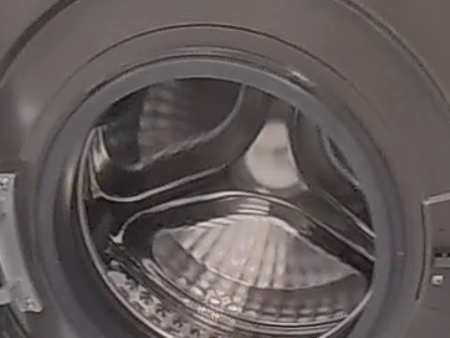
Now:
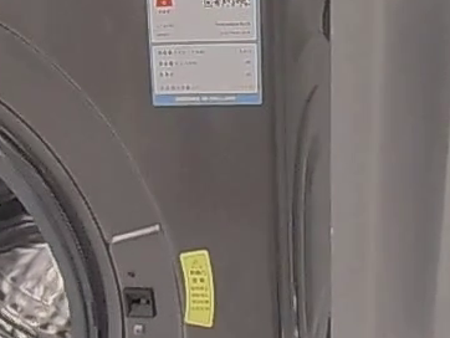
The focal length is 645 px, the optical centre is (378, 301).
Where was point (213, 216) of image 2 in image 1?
out of view
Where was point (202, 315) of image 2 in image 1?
out of view
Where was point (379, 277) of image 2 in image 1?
out of view
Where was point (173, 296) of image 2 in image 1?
out of view
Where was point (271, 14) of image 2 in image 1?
out of view
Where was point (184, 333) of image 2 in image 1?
out of view
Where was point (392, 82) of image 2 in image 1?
out of view
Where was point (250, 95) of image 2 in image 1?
out of view
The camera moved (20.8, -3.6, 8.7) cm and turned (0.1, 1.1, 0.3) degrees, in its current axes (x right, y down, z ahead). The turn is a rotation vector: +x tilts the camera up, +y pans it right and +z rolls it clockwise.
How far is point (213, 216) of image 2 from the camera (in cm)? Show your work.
In image 1: out of view, so can't triangulate
Depth by eye ≈ 39.7 cm
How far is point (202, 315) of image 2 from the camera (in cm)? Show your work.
In image 1: out of view, so can't triangulate
Depth by eye ≈ 42.5 cm
